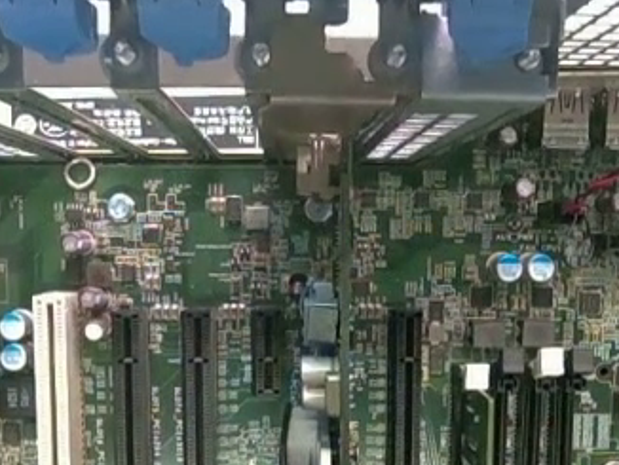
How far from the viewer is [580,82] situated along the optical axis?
19.9 cm

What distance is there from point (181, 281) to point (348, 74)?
4.80 inches

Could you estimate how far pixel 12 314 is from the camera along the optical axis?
0.21 metres

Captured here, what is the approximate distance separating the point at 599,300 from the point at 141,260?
5.46 inches

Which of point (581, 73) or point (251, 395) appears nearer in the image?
point (581, 73)

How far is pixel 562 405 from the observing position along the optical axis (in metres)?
0.22

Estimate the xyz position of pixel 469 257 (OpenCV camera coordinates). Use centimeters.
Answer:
(4.8, 0.8, 22.5)

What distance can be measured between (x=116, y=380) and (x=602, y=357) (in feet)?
0.48

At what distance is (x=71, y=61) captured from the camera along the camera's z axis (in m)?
0.12

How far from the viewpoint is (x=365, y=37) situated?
0.12 metres

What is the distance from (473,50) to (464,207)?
11.9cm

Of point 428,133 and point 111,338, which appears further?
point 111,338

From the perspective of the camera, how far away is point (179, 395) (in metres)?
0.22

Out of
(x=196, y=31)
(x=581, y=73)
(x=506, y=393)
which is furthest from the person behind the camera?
(x=506, y=393)

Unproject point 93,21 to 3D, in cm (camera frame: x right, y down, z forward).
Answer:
(-3.0, -2.9, 10.8)

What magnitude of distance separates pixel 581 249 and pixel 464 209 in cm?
3.8

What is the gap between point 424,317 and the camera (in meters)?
0.23

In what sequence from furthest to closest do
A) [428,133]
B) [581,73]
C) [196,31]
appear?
[581,73] → [428,133] → [196,31]

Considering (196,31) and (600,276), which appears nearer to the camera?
(196,31)

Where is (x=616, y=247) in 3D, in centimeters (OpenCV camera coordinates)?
(9.0, 0.5, 21.9)

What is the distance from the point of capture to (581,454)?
225mm

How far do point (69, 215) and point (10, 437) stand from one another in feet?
0.23

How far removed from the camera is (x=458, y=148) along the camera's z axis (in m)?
0.23
